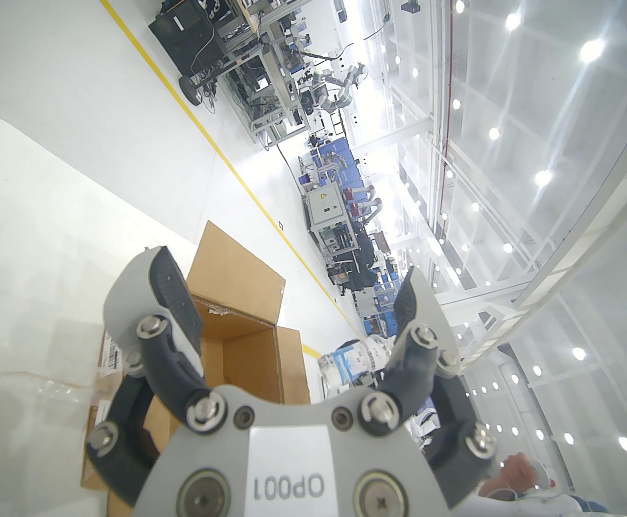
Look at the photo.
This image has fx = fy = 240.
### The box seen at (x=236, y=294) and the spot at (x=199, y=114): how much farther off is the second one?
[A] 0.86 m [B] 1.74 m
B

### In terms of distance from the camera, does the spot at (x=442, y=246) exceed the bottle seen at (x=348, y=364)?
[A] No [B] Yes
B

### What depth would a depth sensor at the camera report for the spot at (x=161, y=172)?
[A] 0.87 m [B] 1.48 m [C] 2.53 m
B

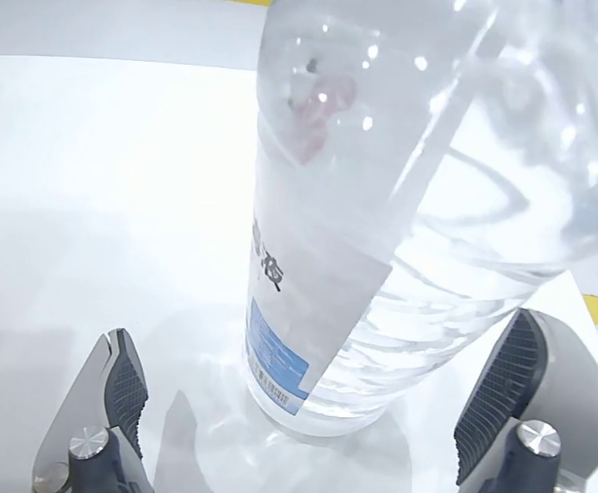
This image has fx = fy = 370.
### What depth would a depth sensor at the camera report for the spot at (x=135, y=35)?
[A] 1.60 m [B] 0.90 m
A

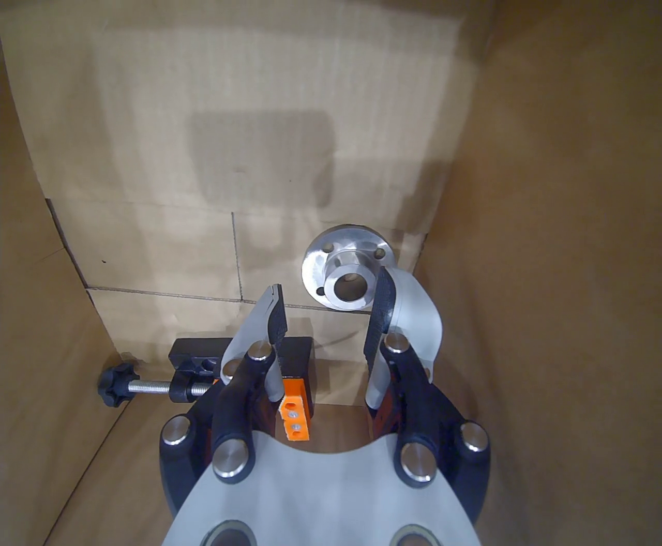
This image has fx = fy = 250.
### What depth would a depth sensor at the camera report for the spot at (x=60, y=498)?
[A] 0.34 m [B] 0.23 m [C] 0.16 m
C

